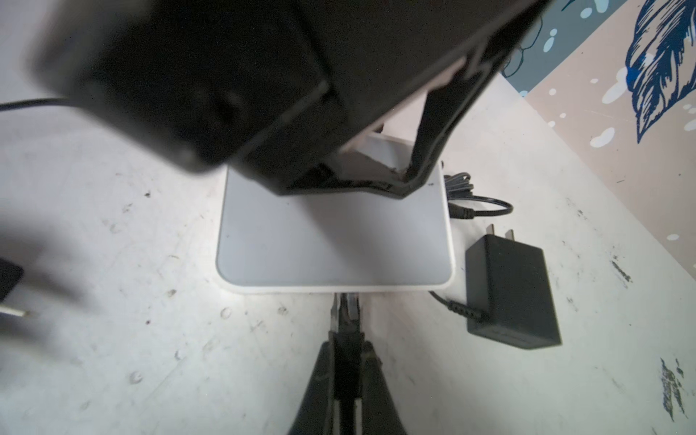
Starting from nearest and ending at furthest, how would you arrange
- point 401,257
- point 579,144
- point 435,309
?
point 401,257 → point 435,309 → point 579,144

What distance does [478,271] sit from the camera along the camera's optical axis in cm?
14.1

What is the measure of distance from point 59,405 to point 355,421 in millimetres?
87

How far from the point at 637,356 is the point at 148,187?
34.6cm

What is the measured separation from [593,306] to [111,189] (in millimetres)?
320

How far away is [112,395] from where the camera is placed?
0.242 feet

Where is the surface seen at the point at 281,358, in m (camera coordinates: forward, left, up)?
(0.095, 0.026, -0.053)

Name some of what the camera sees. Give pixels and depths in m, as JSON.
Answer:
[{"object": "plug", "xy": [513, 294], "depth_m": 0.129}, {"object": "switch", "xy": [331, 241], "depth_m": 0.104}]

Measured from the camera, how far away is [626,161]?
0.34m

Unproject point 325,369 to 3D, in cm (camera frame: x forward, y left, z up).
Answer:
(7.6, 0.7, -4.6)

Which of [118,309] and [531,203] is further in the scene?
[531,203]

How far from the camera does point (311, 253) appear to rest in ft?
0.33

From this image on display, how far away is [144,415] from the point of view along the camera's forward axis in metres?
0.07

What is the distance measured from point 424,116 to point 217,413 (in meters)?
0.11

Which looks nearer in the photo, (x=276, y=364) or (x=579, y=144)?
(x=276, y=364)

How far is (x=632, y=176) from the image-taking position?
343 mm

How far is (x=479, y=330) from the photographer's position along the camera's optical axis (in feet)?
0.42

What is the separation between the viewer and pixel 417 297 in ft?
0.44
